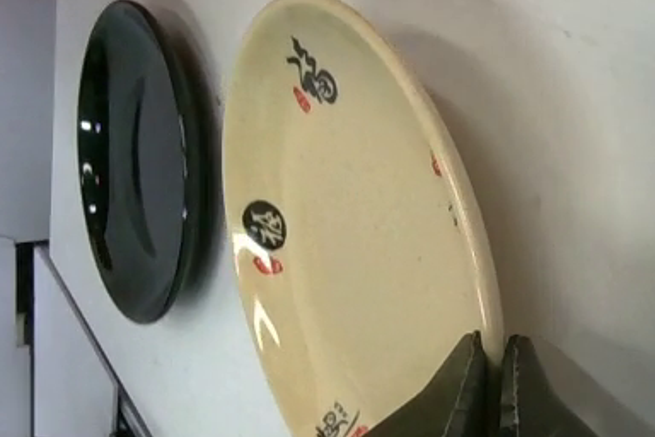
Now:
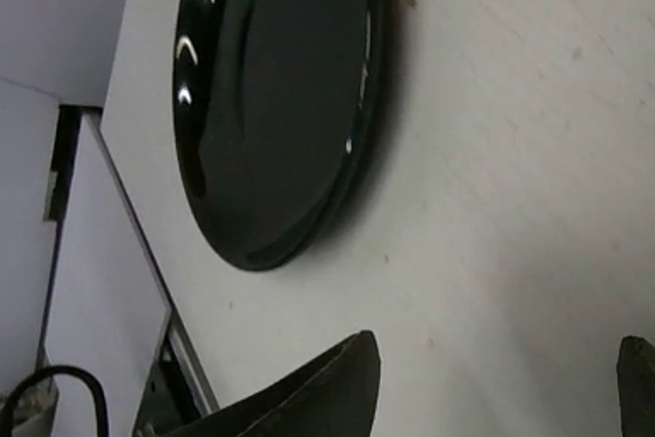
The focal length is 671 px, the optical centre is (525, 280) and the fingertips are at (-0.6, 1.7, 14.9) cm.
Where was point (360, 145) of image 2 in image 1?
[195, 212]
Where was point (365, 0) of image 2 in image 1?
[176, 109]
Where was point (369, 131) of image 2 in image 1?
[202, 201]
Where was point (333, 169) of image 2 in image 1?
[179, 234]
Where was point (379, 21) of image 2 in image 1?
[192, 121]
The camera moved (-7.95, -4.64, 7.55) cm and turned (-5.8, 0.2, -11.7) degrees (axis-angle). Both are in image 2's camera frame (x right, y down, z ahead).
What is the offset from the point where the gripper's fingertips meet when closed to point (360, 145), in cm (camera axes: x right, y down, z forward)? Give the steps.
Match in image 1: (195, 212)
Lens distortion: small
Corrected for the turn = (195, 212) rotated by (5.8, -0.2, 11.7) degrees = (213, 75)
Shift in x = 213 - 360 = -147 px
Pixels from centre = 213 - 525 = -312 px
Depth = (focal length * move right - pixels from centre * move ahead) / shift = (671 * (-7.95) - (-312) * 7.55) / (-147) = (-5334.45 - (-2355.6)) / (-147) = -2978.85 / (-147) = 20.3 cm
Right of the camera = (x - centre x) * depth / focal length = (360 - 525) * 20.3 / 671 = -5.0 cm
Down from the camera = (y - centre y) * depth / focal length = (145 - 280) * 20.3 / 671 = -4.1 cm
Offset = (right, down, depth) - fingertips = (-5.0, -4.1, 20.3) - (-0.6, 1.7, 14.9) = (-4.4, -5.8, 5.4) cm
Between the fingers? no
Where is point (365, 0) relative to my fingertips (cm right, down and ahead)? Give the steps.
Match in image 1: (176, 109)
Lens distortion: small
Corrected for the turn = (176, 109) rotated by (5.8, -0.2, 11.7) degrees = (211, -37)
Shift in x = 211 - 365 = -154 px
Pixels from centre = 211 - 525 = -314 px
Depth = (focal length * move right - pixels from centre * move ahead) / shift = (671 * (-7.95) - (-314) * 7.55) / (-154) = (-5334.45 - (-2370.7)) / (-154) = -2963.75 / (-154) = 19.2 cm
Right of the camera = (x - centre x) * depth / focal length = (365 - 525) * 19.2 / 671 = -4.6 cm
Down from the camera = (y - centre y) * depth / focal length = (0 - 280) * 19.2 / 671 = -8.0 cm
Offset = (right, down, depth) - fingertips = (-4.6, -8.0, 19.2) - (-0.6, 1.7, 14.9) = (-4.0, -9.7, 4.3) cm
Between the fingers? no
